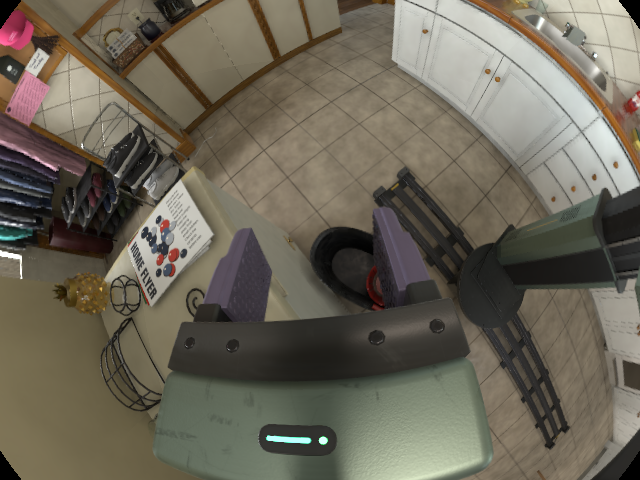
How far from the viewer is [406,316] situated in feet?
0.200

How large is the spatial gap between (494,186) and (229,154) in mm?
1884

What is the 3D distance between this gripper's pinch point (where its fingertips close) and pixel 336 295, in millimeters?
1170

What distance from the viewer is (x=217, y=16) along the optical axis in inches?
36.83

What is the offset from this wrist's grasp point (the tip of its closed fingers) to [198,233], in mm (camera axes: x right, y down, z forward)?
(-267, -17, 331)

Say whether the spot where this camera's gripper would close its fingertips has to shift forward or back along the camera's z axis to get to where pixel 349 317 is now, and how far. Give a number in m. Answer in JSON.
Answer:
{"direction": "back", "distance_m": 0.067}

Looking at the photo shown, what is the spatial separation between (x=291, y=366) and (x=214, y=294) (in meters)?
0.050

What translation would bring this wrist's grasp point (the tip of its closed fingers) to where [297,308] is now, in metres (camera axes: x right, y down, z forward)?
(-0.049, 0.153, 0.373)

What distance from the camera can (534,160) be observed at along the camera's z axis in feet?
2.984

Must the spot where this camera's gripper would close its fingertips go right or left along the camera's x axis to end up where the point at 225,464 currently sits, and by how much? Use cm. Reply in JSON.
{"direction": "left", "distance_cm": 2.2}

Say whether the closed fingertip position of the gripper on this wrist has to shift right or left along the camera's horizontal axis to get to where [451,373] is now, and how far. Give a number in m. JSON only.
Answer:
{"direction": "right", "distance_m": 0.035}

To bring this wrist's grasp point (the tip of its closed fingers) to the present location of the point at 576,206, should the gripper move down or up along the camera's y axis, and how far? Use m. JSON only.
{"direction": "up", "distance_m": 0.116}

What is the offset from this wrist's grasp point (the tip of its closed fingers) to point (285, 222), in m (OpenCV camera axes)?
(-0.206, -0.108, 1.247)

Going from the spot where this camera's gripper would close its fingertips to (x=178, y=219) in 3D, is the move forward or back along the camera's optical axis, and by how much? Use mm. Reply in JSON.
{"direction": "forward", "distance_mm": 349}

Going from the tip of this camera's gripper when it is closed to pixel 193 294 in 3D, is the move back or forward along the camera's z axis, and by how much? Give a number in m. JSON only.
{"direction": "forward", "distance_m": 0.326}

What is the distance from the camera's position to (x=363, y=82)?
1482mm

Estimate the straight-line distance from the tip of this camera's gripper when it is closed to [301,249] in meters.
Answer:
1.208

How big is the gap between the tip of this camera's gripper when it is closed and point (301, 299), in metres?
0.484

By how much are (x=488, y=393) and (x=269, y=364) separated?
1726mm

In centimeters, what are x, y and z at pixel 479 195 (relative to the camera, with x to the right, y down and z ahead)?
(101.5, -28.3, 120.7)
